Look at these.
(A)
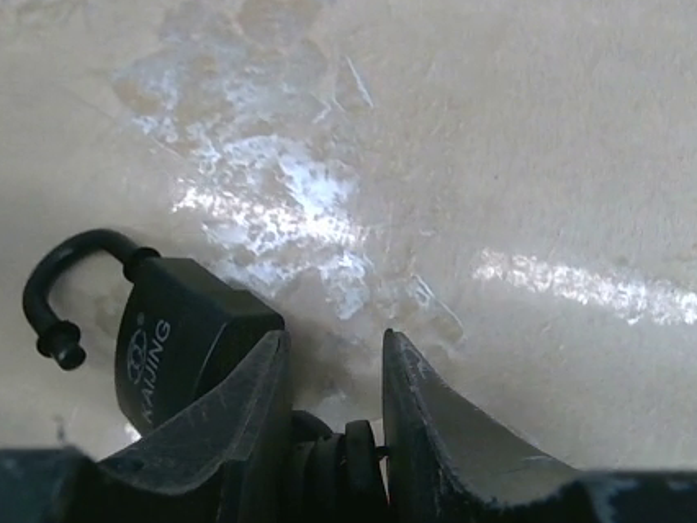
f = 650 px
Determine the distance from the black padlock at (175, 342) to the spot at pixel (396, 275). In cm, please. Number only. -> 7
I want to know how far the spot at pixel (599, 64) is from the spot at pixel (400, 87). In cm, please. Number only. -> 6
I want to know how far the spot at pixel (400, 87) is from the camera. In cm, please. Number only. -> 21
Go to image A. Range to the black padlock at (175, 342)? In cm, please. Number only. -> 17
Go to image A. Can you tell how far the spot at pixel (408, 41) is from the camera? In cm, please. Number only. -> 21
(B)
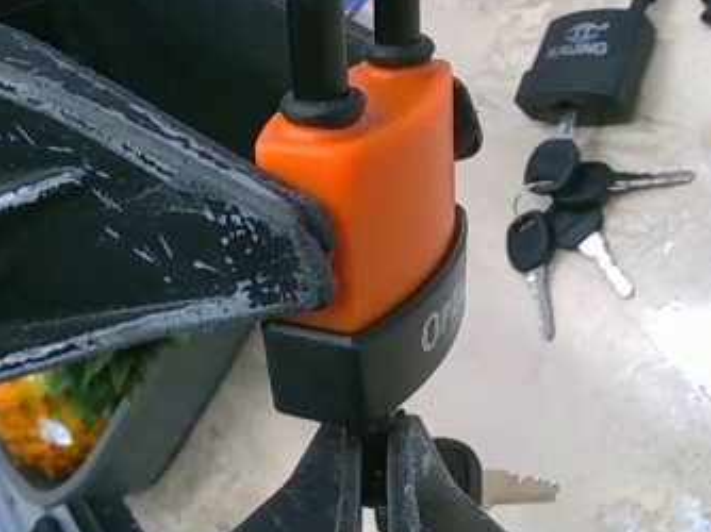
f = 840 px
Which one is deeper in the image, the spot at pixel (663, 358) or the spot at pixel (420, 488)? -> spot at pixel (663, 358)
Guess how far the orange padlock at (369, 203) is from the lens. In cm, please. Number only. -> 10
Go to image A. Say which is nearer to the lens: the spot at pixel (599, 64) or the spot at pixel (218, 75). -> spot at pixel (599, 64)
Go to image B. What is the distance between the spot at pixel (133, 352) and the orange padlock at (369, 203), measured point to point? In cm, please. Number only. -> 37
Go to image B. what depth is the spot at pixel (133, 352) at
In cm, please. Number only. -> 45
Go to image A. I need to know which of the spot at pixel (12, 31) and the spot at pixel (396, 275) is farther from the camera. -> spot at pixel (12, 31)
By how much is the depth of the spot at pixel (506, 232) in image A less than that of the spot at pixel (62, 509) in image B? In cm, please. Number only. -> 39
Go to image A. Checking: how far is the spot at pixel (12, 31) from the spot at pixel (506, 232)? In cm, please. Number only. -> 21
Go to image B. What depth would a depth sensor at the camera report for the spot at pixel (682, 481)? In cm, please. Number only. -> 31
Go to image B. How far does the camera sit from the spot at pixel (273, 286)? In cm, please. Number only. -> 10
